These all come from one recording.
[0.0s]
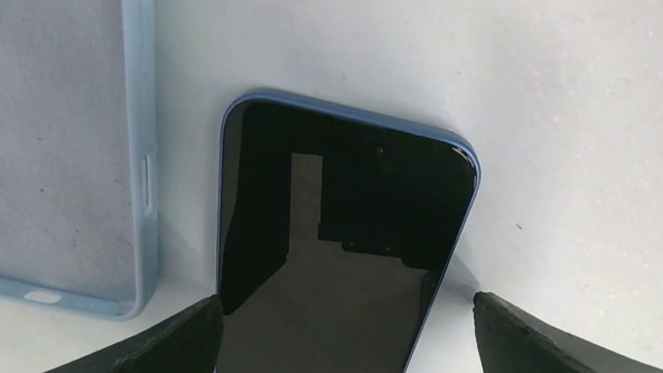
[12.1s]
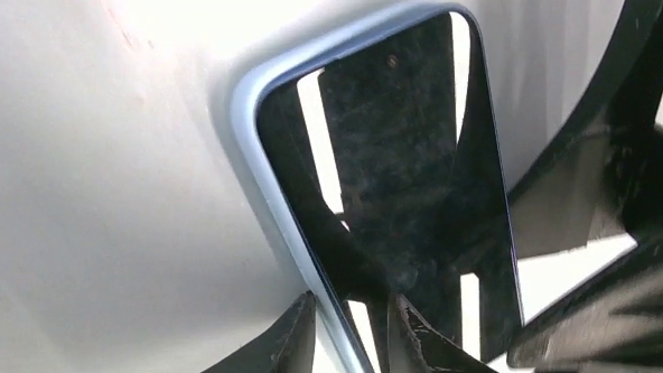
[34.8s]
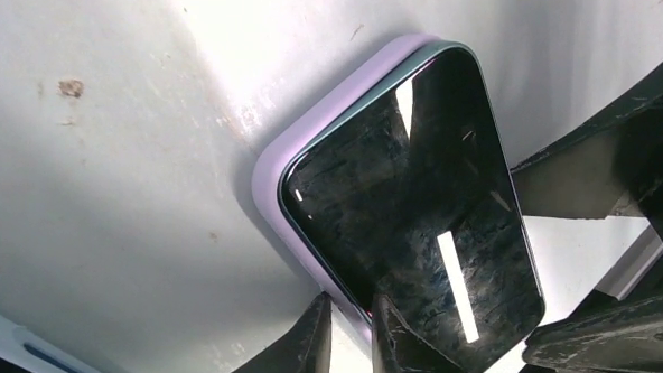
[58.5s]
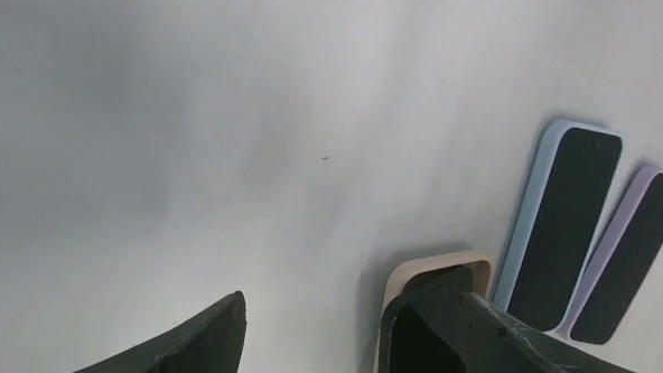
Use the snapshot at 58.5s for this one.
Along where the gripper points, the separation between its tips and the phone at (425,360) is 0.03 m.
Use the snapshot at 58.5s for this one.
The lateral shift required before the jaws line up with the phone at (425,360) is 0.04 m right.
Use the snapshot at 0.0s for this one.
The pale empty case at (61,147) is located 0.10 m from the end effector's fingertips.
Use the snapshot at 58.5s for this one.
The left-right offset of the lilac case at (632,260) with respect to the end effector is 0.23 m right.
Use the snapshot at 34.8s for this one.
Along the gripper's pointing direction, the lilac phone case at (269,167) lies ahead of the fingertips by 0.01 m.
